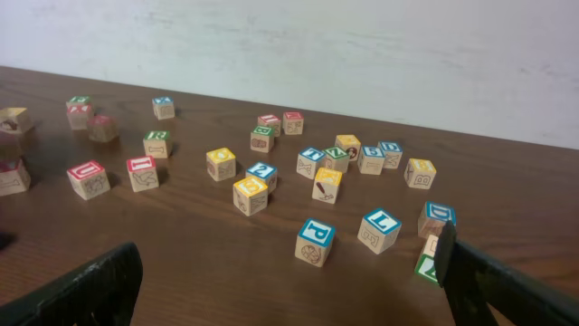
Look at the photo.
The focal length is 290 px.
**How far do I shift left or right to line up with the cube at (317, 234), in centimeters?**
Looks like 2.9 cm to the right.

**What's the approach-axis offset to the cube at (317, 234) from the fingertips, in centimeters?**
16.0 cm.

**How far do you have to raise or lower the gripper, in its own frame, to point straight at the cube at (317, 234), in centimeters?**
Move 11.2 cm down.

